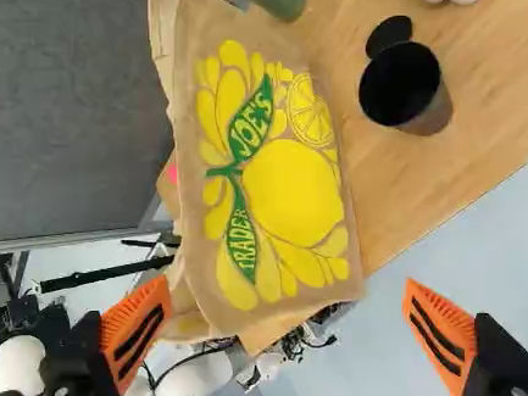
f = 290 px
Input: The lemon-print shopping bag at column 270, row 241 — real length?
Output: The estimated length of the lemon-print shopping bag at column 270, row 241 is 38.5 cm.
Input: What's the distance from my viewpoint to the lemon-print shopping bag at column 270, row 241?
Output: Along the camera's viewing axis, the lemon-print shopping bag at column 270, row 241 is 42.1 cm out.
